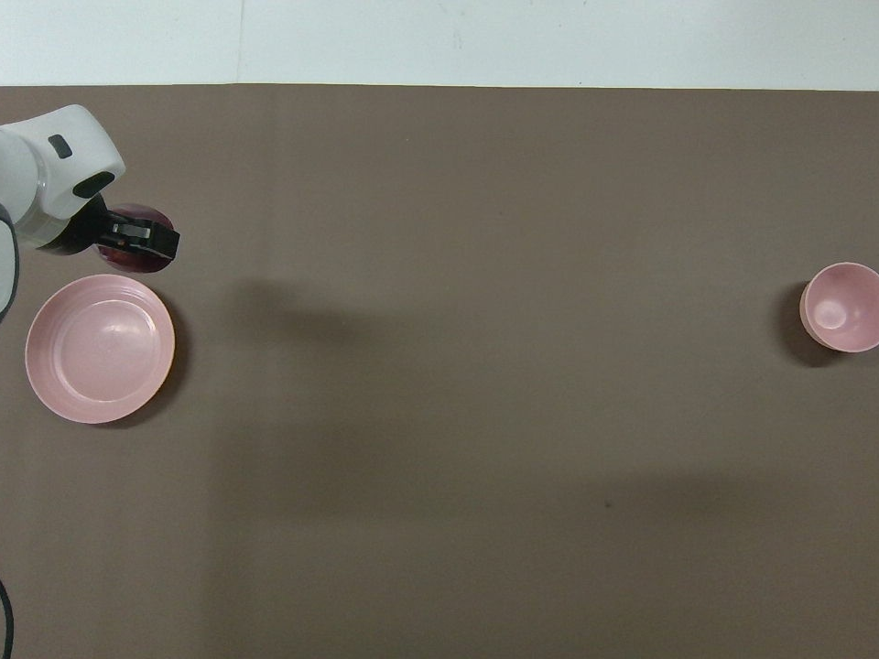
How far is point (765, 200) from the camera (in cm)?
90.7
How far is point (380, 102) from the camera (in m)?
0.93
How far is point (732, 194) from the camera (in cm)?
91.5
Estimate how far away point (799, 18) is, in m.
0.96
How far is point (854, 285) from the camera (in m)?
0.87
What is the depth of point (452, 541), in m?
0.84
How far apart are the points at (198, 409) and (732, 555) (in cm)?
74.9
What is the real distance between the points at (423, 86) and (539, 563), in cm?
70.0
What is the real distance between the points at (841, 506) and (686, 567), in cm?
22.9
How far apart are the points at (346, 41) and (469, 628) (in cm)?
85.4
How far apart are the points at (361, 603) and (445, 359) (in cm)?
34.0
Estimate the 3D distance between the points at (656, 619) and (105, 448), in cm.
77.2
